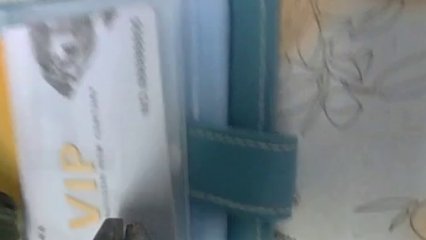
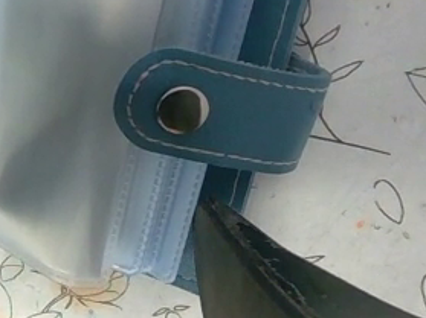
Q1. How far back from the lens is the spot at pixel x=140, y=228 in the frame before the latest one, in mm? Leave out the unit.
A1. 133

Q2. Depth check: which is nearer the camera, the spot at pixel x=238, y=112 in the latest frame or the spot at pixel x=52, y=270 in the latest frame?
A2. spot at pixel x=238, y=112 in the latest frame

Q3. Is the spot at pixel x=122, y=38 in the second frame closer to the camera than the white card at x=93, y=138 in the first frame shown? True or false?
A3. True

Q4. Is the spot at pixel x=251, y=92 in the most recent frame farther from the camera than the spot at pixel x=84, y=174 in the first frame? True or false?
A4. False

